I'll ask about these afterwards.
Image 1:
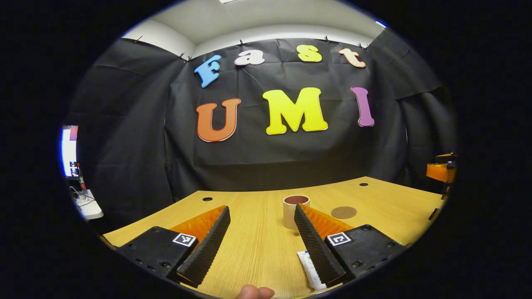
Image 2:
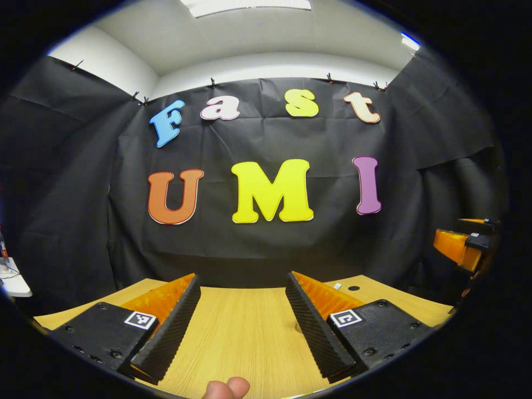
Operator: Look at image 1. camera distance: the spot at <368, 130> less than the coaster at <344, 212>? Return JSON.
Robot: {"result": false}
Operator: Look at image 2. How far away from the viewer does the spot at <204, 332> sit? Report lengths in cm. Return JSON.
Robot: {"result_cm": 35.5}
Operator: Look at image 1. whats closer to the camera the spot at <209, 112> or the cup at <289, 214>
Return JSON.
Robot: {"result": "cup at <289, 214>"}
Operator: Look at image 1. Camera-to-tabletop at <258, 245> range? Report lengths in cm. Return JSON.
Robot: {"result_cm": 23.0}
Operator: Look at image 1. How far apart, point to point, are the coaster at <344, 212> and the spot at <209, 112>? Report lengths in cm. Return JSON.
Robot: {"result_cm": 83.0}
